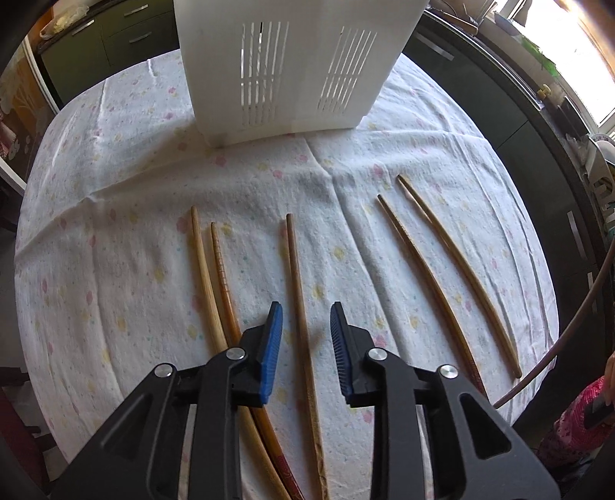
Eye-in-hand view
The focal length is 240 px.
Q1. The flowered tablecloth at (115, 192) and the white slotted utensil holder at (285, 69): which is further from the camera?
A1. The flowered tablecloth.

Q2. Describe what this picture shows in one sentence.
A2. A black two-fingered gripper reaches over a cloth-covered table with several thin wooden sticks laid out on it and a slotted plastic container at the far side.

Q3. How far off is the spot at (435, 182) from whoever took this picture? Roughly is fine. Don't use digits.
A3. Seven inches.

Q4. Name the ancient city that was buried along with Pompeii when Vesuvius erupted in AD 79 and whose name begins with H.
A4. Herculaneum

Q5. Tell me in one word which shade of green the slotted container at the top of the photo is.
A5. White

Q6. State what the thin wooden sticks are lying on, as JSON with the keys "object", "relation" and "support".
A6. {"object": "thin wooden sticks", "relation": "on", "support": "tablecloth"}

